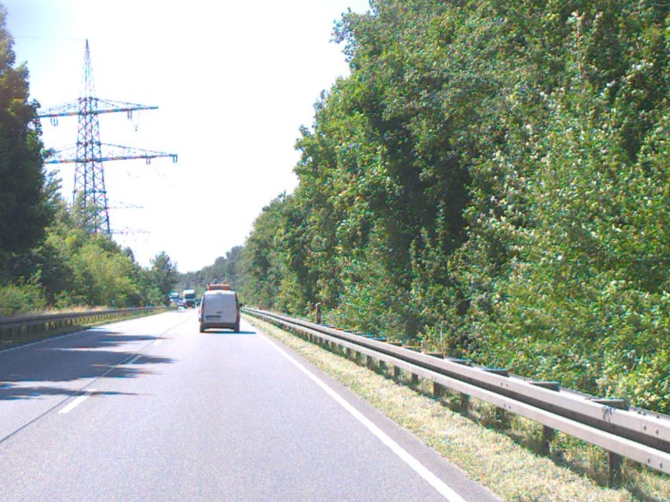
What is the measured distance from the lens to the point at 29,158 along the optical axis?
4614cm

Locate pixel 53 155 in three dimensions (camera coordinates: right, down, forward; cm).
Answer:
(-1047, -340, 4633)

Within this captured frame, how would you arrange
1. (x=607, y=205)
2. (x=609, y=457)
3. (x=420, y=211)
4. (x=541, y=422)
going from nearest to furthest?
(x=609, y=457), (x=541, y=422), (x=607, y=205), (x=420, y=211)

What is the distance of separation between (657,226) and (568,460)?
4675mm

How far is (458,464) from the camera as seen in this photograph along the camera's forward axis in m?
11.8

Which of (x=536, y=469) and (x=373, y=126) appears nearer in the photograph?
(x=536, y=469)

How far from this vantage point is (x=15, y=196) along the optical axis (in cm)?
4519

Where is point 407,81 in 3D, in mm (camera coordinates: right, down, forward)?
(1529, -3428, 27055)

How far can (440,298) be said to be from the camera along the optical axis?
34.5 m

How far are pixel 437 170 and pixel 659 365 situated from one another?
59.1 ft

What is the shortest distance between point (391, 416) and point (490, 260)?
40.3ft

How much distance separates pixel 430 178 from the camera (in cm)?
3007

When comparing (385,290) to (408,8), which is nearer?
(408,8)

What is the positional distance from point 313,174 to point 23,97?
1538cm

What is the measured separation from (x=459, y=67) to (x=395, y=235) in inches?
619

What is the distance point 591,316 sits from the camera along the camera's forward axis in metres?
15.4

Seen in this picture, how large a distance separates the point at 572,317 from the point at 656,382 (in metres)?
4.95

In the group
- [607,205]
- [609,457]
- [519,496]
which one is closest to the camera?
[519,496]

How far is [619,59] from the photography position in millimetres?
20693

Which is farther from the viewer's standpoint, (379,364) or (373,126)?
(373,126)

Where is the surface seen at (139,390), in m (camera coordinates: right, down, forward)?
(-3.12, 2.13, 19.88)

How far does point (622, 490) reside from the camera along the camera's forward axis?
30.0ft

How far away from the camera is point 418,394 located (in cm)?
1836
